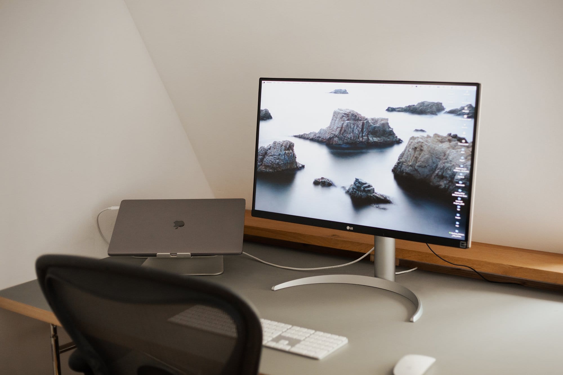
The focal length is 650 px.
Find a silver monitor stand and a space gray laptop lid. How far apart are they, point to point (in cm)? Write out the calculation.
Silver monitor stand: pixel (367, 281), depth ≈ 170.7 cm
Space gray laptop lid: pixel (178, 227), depth ≈ 183.1 cm
Offset in the image plane ≈ 53.6 cm
Depth offset = 183.1 - 170.7 = 12.4 cm
Straight-line distance = √(offset in the image plane² + depth offset²) = √(53.6² + 12.4²) = 55.0 cm
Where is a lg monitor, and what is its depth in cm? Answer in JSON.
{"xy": [368, 163], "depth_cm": 162.0}
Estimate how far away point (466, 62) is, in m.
1.677
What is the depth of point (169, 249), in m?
1.776
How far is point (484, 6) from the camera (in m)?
1.583
